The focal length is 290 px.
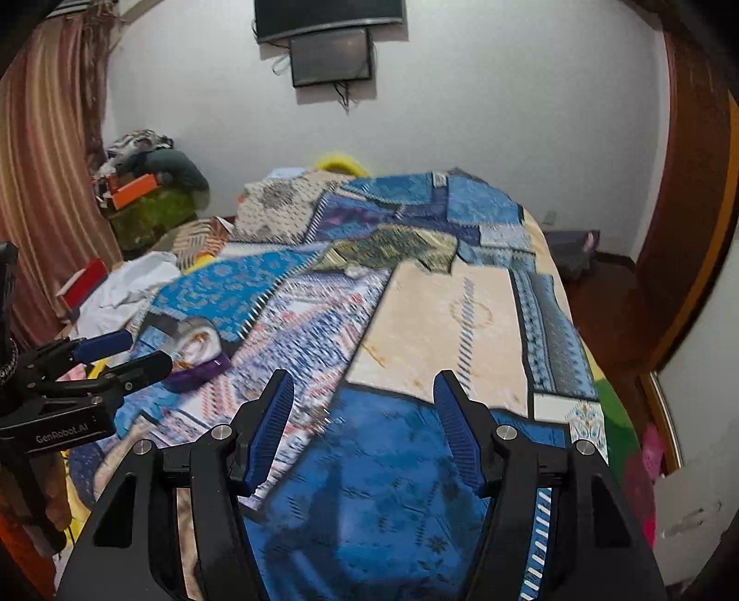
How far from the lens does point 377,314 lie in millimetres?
302

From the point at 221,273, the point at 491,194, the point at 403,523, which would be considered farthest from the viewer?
the point at 491,194

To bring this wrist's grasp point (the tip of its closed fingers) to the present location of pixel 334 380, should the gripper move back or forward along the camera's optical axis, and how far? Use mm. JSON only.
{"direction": "forward", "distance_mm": 108}

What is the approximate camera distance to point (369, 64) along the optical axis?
96.7 centimetres

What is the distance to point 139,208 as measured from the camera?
1.156 meters

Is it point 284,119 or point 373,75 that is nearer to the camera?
point 373,75

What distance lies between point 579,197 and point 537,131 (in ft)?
1.630

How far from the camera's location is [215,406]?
22.0 centimetres

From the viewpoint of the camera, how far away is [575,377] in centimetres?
22.2

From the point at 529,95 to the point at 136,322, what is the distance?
68.79 inches

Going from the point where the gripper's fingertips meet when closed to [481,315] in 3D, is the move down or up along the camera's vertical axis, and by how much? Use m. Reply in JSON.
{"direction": "up", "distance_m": 0.025}

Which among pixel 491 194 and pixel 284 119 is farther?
pixel 284 119

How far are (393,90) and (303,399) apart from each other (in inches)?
56.72

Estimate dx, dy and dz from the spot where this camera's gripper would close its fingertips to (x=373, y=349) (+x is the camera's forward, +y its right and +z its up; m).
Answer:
(0.133, 0.011, -0.004)

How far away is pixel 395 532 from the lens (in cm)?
12.1

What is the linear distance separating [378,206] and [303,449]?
648 mm

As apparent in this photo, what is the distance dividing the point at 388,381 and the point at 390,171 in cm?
140.6

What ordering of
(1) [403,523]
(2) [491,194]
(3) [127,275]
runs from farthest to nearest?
(3) [127,275] → (2) [491,194] → (1) [403,523]

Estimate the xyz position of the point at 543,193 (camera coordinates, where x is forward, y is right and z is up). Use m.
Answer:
(1.291, 1.050, 0.638)

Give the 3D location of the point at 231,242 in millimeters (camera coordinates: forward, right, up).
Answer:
(678, -335, 166)

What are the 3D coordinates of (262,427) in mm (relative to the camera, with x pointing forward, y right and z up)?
(78, -30, -37)

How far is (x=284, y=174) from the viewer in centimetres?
76.2

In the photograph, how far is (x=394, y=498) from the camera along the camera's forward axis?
0.139m

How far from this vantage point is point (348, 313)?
298 mm

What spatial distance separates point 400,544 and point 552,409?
17.3 centimetres

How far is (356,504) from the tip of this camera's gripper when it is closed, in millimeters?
78

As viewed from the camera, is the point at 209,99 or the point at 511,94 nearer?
the point at 511,94
